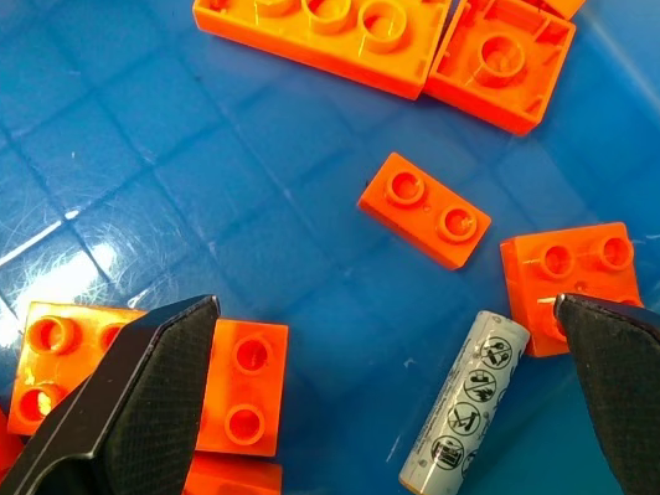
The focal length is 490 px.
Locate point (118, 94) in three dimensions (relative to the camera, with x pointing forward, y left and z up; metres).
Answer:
(0.135, 0.059, 0.043)

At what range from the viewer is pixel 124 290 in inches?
4.92

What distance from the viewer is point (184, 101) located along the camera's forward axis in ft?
0.45

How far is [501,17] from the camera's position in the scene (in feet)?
0.46

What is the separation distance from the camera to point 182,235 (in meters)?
0.13

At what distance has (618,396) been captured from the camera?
0.08m

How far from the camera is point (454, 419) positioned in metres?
0.11

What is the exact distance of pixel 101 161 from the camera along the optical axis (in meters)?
0.13

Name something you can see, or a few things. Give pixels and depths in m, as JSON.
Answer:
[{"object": "battery", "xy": [465, 407], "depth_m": 0.113}]

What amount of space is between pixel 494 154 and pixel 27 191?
0.423 ft

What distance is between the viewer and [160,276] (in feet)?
0.42

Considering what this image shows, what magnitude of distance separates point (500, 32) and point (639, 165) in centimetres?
5.6

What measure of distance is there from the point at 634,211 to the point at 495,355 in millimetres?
65

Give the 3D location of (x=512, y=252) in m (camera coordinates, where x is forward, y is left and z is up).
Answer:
(0.128, -0.048, -0.001)

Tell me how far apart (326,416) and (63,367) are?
63 mm
